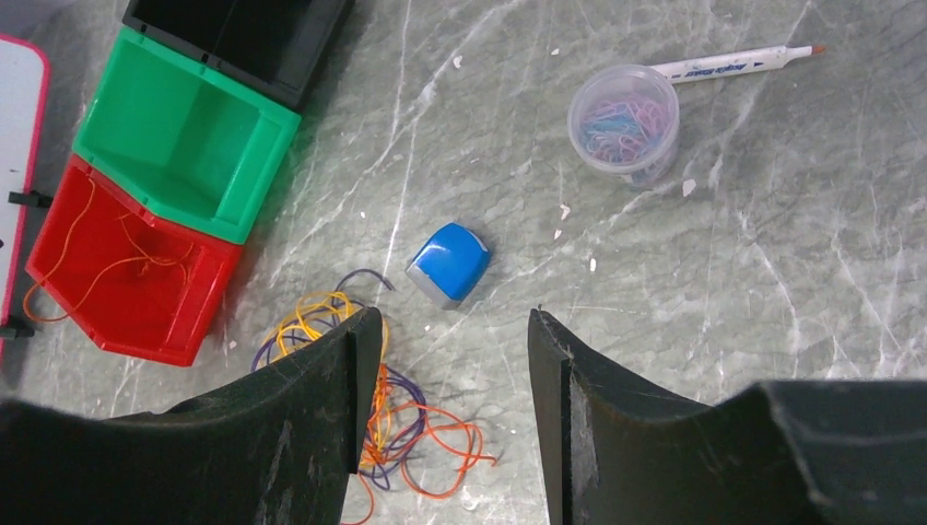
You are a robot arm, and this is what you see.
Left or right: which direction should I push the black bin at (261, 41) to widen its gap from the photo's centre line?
left
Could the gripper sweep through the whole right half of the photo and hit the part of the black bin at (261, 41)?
no
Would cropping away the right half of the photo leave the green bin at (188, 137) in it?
yes
